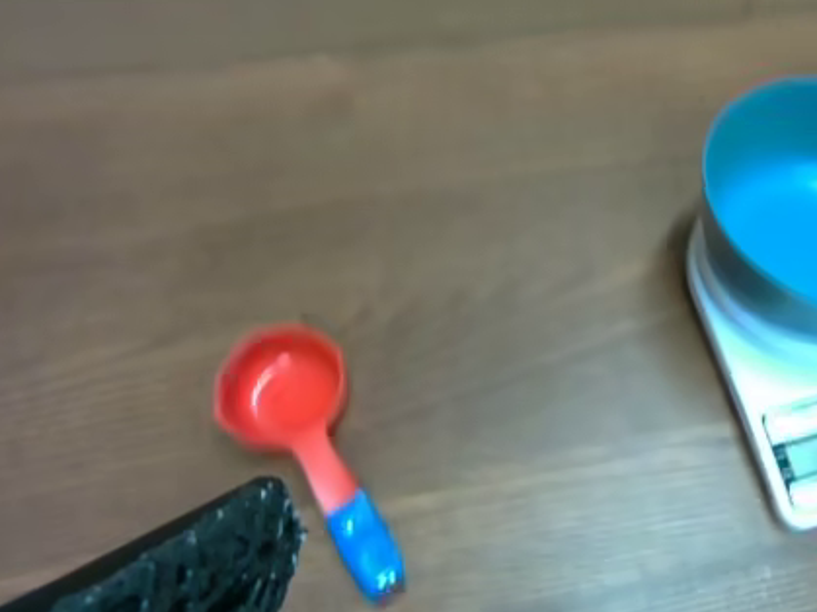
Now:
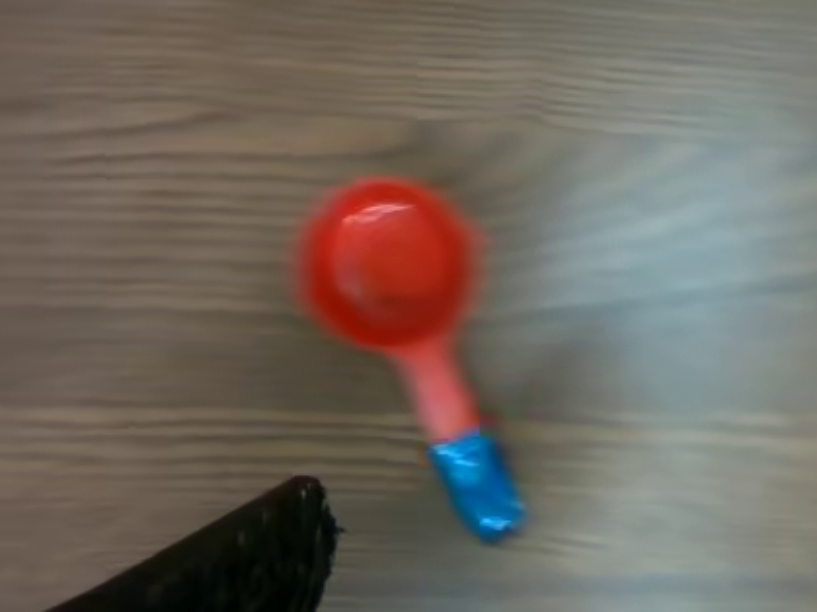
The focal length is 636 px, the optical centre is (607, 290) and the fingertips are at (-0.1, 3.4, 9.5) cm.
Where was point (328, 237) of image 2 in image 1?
[236, 377]
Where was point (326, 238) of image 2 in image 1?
[234, 378]
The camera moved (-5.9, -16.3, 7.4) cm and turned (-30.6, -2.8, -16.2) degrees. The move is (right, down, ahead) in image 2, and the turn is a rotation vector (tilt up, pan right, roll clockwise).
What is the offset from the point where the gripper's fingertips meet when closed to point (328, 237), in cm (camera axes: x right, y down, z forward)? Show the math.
In image 1: (236, 377)
Lens distortion: small
Without the rotation = (236, 377) rotated by (30.6, 2.8, 16.2) degrees = (276, -89)
Disparity in y = -89 - 237 = -326 px
Pixels from centre = -89 - 290 = -379 px
Depth = (focal length * move down - pixels from centre * move ahead) / disparity = (636 * (-16.3) - (-379) * 7.4) / (-326) = (-10366.8 - (-2804.6)) / (-326) = -7562.2 / (-326) = 23.2 cm
Right of the camera = (x - centre x) * depth / focal length = (328 - 607) * 23.2 / 636 = -10.2 cm
Down from the camera = (y - centre y) * depth / focal length = (237 - 290) * 23.2 / 636 = -1.9 cm
From the fingertips = (right, down, depth) - fingertips = (-10.2, -1.9, 23.2) - (-0.1, 3.4, 9.5) = (-10.1, -5.3, 13.7) cm
Between the fingers? no
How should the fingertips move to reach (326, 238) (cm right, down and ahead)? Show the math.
In image 1: (234, 378)
Lens distortion: small
Without the rotation = (234, 378) rotated by (30.6, 2.8, 16.2) degrees = (274, -89)
Disparity in y = -89 - 238 = -327 px
Pixels from centre = -89 - 290 = -379 px
Depth = (focal length * move down - pixels from centre * move ahead) / disparity = (636 * (-16.3) - (-379) * 7.4) / (-327) = (-10366.8 - (-2804.6)) / (-327) = -7562.2 / (-327) = 23.1 cm
Right of the camera = (x - centre x) * depth / focal length = (326 - 607) * 23.1 / 636 = -10.2 cm
Down from the camera = (y - centre y) * depth / focal length = (238 - 290) * 23.1 / 636 = -1.9 cm
From the fingertips = (right, down, depth) - fingertips = (-10.2, -1.9, 23.1) - (-0.1, 3.4, 9.5) = (-10.1, -5.3, 13.6) cm
Between the fingers? no
